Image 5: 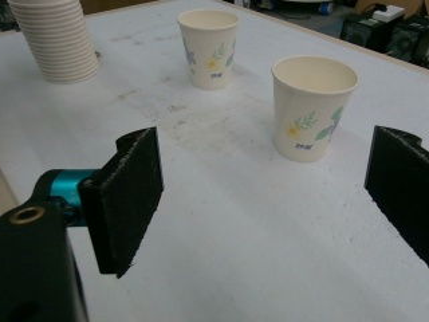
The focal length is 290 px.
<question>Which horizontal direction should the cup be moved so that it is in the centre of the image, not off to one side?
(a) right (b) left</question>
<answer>b</answer>
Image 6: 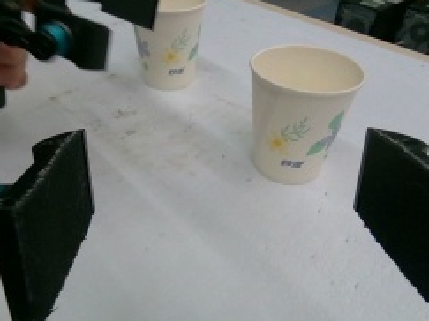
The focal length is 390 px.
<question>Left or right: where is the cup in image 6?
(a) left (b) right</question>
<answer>b</answer>
